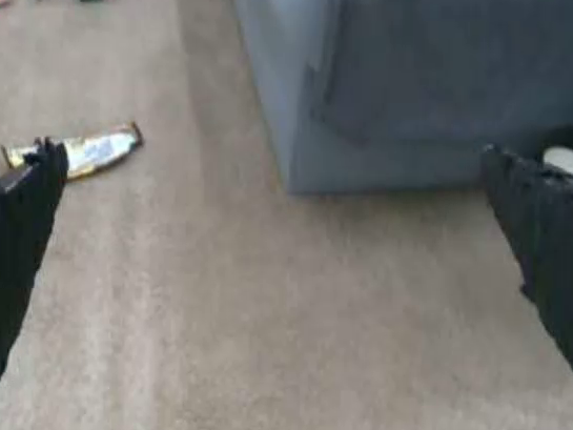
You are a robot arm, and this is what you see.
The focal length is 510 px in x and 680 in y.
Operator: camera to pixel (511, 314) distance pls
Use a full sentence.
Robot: Seen from the camera, pixel (511, 314) lies at a depth of 706 mm.
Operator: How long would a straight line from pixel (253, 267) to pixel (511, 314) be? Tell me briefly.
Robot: The distance from pixel (253, 267) to pixel (511, 314) is 339 mm.
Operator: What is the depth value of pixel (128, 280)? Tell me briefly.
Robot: Pixel (128, 280) has a depth from the camera of 641 mm.
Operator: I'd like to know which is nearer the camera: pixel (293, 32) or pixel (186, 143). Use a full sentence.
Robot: The nearer to the camera, of pixel (293, 32) and pixel (186, 143), is pixel (293, 32).
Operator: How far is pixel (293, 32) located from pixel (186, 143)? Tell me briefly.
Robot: The distance separating pixel (293, 32) and pixel (186, 143) is roughly 282 mm.
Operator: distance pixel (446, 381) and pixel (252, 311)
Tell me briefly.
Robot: The distance of pixel (446, 381) from pixel (252, 311) is about 236 mm.
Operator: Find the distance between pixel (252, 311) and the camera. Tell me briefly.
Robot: The camera sees pixel (252, 311) at a depth of 645 mm.
